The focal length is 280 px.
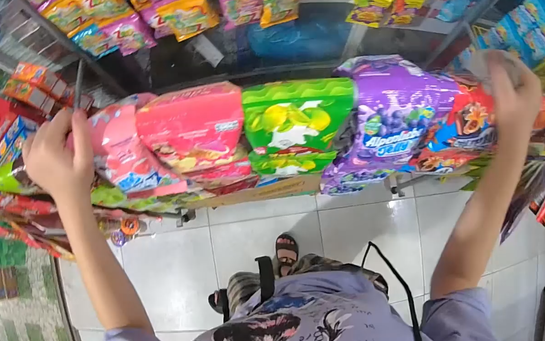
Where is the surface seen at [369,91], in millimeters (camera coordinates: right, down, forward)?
(79, -68, 217)

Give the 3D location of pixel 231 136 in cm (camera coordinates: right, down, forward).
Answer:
(-3.5, -2.9, 23.6)

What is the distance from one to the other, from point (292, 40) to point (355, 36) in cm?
20.1

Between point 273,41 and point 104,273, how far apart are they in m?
0.820

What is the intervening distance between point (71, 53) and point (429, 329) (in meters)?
0.892

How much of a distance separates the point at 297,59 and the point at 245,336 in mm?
833

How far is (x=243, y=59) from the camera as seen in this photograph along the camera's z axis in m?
0.906

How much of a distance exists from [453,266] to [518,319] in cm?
175.5

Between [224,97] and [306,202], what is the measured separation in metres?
1.091

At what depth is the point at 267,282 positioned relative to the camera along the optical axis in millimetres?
414

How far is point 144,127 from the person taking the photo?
216 millimetres

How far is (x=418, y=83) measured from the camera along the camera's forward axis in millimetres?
214

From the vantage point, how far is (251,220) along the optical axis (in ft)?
4.106

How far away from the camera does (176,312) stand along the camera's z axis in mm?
1170

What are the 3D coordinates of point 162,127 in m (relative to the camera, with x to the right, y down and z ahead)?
(-0.091, -0.038, 0.218)

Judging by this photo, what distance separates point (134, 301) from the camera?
11.19 inches

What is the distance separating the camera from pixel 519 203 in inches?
15.02

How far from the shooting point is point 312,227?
1.220 m
